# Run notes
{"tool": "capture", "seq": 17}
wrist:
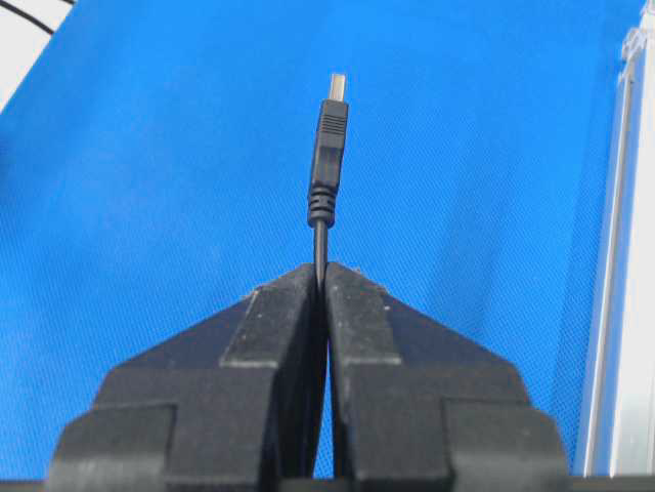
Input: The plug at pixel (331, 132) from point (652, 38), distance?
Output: 17.9 cm
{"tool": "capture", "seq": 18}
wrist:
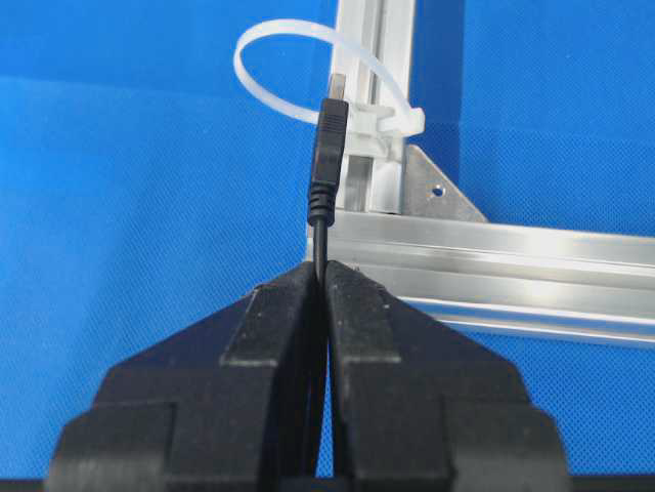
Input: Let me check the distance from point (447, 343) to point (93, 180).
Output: 20.7 cm
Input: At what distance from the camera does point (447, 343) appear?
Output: 9.1 cm
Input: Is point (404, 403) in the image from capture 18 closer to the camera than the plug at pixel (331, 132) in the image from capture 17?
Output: yes
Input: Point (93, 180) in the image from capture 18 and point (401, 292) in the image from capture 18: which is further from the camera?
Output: point (93, 180) in the image from capture 18
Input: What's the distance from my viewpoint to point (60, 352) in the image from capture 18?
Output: 23.7 cm
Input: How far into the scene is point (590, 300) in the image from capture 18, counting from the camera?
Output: 21.4 cm
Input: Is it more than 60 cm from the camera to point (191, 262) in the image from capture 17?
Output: no
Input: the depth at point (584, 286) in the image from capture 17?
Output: 24.0 cm
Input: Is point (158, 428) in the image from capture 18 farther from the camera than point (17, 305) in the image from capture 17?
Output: no
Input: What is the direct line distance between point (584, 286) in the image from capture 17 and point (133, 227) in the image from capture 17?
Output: 16.9 cm
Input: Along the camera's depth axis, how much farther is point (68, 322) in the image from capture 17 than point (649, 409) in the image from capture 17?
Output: 4.7 cm
